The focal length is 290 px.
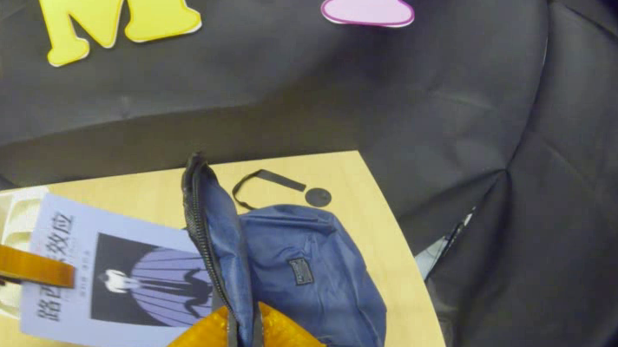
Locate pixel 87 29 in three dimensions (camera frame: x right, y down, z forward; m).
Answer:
(-0.399, -0.351, 0.370)

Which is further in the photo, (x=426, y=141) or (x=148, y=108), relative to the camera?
(x=426, y=141)

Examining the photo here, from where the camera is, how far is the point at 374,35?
1.608 feet

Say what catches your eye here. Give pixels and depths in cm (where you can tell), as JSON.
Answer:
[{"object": "schoolbag", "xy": [313, 276], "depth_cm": 42.1}, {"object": "book", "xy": [126, 276]}]

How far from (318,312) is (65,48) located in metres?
0.74

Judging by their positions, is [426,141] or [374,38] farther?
[426,141]

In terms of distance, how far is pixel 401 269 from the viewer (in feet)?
1.60

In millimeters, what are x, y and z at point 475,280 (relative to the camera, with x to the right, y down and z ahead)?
(675, 422, 899)

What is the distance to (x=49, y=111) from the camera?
17.71 inches

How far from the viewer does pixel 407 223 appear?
913 millimetres

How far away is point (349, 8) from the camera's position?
441 millimetres

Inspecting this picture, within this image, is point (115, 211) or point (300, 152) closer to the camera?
point (115, 211)

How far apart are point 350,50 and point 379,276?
474 mm

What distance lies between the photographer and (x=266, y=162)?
704mm

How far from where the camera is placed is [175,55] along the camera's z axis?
0.46 metres

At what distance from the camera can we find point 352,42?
500 mm

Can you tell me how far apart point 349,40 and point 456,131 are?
0.37 meters

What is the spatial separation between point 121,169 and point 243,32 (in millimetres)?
499
